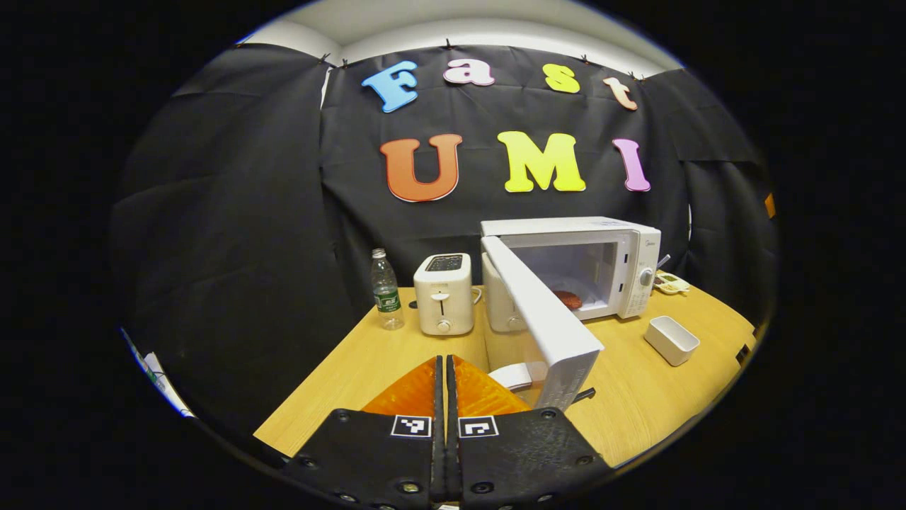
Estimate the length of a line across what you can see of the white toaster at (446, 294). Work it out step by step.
Real size ~ 10.6 cm
Opposite edges: (416, 296), (471, 293)
Apparent size = sqrt((471 - 416)**2 + (296 - 293)**2) = 55 px
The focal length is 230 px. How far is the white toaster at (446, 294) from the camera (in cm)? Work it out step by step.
Distance = focal length * real size / apparent size = 230 * 10.6 / 55 = 44.3 cm
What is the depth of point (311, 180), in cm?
64.8
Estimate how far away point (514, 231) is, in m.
0.382
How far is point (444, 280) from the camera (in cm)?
41.7
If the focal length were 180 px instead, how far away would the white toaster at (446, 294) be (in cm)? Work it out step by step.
Distance = focal length * real size / apparent size = 180 * 10.6 / 55 = 34.7 cm
